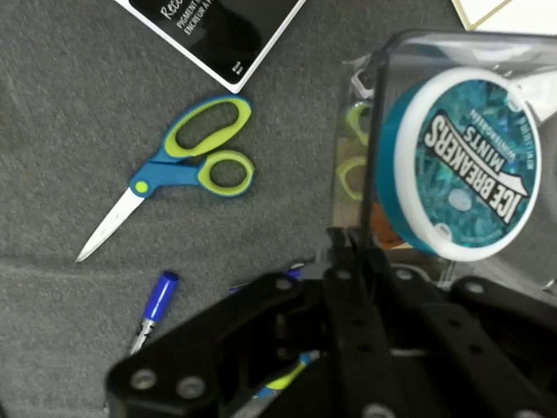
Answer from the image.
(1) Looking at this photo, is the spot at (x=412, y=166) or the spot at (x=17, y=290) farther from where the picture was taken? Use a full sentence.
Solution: Comparing the spot at (x=17, y=290) and the spot at (x=412, y=166), the more distant object is the spot at (x=17, y=290).
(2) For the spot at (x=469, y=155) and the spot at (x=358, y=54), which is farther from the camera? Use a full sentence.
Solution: Of the spot at (x=469, y=155) and the spot at (x=358, y=54), the one farther from the camera is the spot at (x=358, y=54).
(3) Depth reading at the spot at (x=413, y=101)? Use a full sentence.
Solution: Seen from the camera, the spot at (x=413, y=101) lies at a depth of 0.150m.
